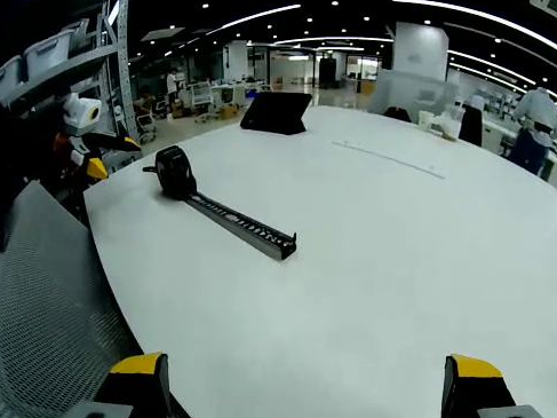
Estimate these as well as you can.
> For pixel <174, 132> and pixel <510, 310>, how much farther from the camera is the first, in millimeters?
3682 mm
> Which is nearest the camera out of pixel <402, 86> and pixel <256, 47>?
Pixel <402, 86>
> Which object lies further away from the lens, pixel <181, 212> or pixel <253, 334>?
Pixel <181, 212>
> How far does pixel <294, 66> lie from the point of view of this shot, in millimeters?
5375 mm
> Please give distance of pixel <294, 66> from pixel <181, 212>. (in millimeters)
6204 mm
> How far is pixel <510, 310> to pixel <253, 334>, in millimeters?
267 mm
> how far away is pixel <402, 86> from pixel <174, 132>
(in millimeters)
3777 mm
